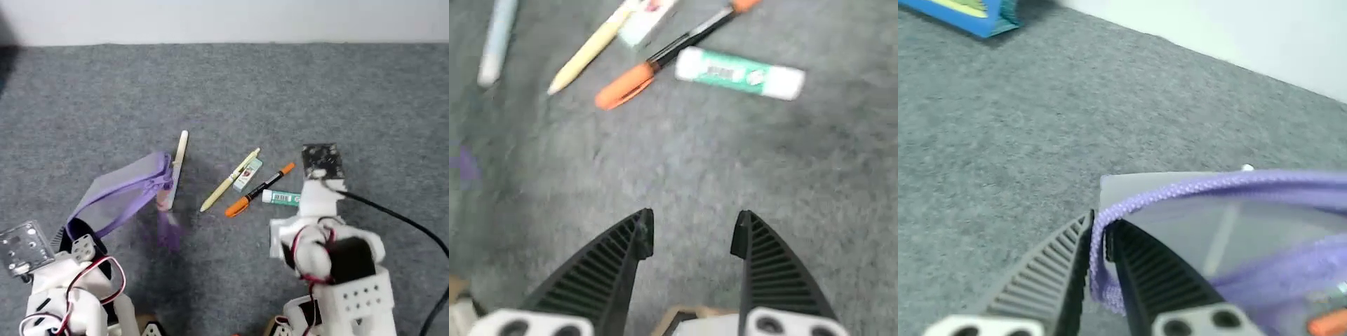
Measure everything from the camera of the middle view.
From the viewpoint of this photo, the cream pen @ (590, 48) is 22.9 cm away.
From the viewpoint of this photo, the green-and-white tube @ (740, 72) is 20.8 cm away.
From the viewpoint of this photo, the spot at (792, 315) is 7.6 cm away.
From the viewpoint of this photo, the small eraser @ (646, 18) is 21.6 cm away.
